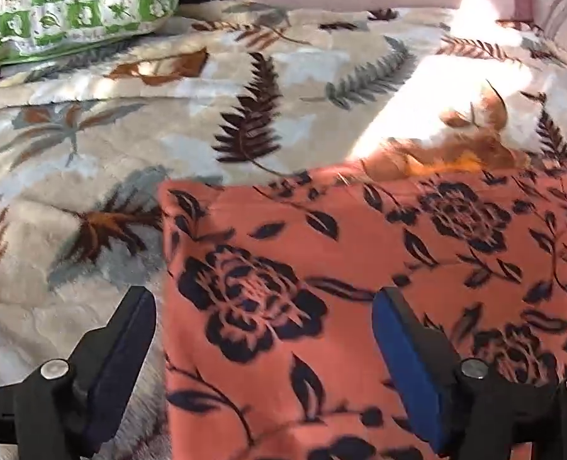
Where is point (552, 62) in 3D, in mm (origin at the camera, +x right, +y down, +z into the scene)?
(524, -302, 556)

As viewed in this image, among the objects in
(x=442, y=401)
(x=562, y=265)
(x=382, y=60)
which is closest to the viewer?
(x=442, y=401)

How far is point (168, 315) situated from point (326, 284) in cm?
9.2

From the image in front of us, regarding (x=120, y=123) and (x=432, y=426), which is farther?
(x=120, y=123)

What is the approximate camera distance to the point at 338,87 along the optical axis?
1.425 ft

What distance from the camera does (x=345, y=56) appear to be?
47.6cm

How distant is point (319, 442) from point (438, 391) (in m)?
0.113

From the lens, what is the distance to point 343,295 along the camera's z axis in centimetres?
22.1

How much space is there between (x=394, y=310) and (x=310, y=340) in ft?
0.345

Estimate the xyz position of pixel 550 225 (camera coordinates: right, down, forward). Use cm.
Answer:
(22.6, 0.2, 27.0)

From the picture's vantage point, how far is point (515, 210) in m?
0.282

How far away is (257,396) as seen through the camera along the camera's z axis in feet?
0.583

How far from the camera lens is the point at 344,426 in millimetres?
170

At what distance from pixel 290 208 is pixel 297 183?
1.45 inches

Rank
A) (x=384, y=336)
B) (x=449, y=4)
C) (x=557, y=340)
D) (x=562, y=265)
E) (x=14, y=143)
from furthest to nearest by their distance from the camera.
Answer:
(x=449, y=4) → (x=14, y=143) → (x=562, y=265) → (x=557, y=340) → (x=384, y=336)

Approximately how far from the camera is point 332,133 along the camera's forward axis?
14.69 inches

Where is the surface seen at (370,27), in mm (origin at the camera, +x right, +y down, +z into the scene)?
(146, -322, 551)

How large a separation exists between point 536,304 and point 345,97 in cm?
30.6

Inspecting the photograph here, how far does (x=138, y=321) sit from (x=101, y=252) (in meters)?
0.180

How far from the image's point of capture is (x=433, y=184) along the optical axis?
0.293m

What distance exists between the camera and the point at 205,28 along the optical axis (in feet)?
1.702

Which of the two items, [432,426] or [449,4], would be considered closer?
[432,426]

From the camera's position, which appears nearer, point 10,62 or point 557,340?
point 557,340
